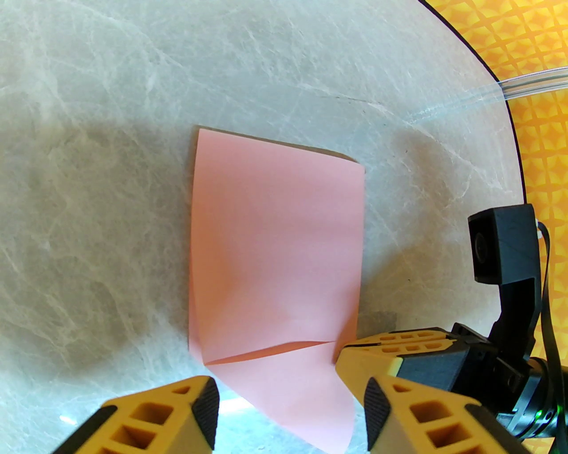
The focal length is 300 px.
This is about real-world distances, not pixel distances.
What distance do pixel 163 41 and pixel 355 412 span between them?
0.815 ft

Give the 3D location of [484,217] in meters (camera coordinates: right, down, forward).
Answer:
(0.112, -0.012, 0.137)

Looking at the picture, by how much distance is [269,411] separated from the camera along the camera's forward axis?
139 millimetres

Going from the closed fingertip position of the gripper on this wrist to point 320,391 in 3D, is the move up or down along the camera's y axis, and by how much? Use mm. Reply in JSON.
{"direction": "down", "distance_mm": 43}

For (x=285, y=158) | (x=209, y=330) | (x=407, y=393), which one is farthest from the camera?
(x=285, y=158)

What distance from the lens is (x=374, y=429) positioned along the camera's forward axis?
74 mm

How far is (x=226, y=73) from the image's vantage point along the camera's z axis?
13.1 centimetres

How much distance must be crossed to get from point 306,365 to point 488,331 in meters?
0.29

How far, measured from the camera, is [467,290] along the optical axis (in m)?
0.25

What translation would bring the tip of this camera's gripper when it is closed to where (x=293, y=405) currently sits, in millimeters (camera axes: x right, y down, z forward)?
(11, 47, 54)

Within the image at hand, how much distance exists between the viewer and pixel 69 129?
93 mm

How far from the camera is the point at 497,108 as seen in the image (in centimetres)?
37.0

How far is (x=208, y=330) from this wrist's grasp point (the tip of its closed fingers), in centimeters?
4.3

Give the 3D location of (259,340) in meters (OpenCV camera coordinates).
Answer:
(-0.011, 0.049, 0.137)

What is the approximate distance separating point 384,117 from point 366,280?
0.376 feet

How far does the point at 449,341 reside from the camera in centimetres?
13.7

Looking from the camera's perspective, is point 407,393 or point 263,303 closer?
point 407,393

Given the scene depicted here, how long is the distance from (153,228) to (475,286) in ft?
0.99

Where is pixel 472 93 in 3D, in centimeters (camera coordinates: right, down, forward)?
(25.8, -19.7, 30.2)

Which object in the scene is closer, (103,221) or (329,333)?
(103,221)

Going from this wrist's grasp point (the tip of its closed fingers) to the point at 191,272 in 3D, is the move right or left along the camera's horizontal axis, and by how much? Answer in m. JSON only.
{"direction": "left", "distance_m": 0.033}

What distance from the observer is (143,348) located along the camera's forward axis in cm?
10.9

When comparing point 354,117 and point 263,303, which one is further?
point 354,117

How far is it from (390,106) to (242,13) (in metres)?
0.12

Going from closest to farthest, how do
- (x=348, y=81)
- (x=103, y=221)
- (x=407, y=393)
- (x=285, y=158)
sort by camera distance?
(x=407, y=393) → (x=103, y=221) → (x=285, y=158) → (x=348, y=81)

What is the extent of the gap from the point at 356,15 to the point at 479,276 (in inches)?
8.62

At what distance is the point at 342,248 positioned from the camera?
6.48 inches
